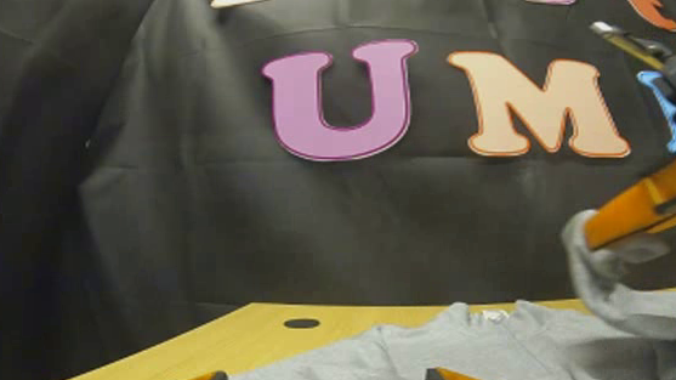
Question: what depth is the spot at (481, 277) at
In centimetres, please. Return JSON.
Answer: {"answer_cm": 70}

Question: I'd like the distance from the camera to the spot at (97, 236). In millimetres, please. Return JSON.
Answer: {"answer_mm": 737}

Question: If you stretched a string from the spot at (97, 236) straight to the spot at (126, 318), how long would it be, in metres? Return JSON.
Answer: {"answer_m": 0.22}

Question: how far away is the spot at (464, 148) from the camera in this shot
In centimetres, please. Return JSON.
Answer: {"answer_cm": 74}

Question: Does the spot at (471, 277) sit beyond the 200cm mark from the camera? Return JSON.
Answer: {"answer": false}

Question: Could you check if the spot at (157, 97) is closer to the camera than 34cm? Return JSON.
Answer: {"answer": false}

